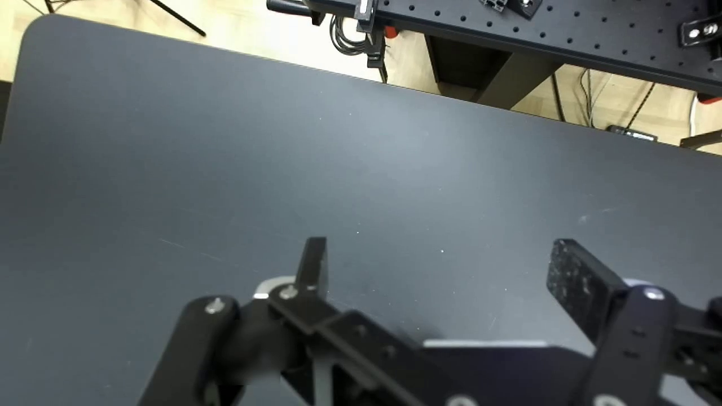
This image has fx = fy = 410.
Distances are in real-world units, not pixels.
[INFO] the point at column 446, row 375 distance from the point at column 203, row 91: 61.9 centimeters
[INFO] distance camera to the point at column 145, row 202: 62.2 centimeters
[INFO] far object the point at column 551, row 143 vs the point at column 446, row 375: the point at column 551, row 143
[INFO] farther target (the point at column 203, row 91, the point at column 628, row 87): the point at column 628, row 87
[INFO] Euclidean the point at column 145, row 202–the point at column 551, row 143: 58.9 centimeters
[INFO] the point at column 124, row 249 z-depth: 62.7 centimeters
